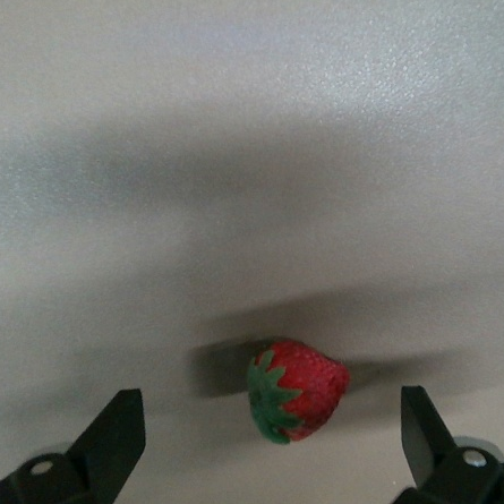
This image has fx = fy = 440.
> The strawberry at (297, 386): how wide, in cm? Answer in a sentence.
The true width of the strawberry at (297, 386) is 3.0 centimetres.
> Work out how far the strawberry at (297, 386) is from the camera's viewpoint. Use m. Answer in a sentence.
The depth of the strawberry at (297, 386) is 0.139 metres.
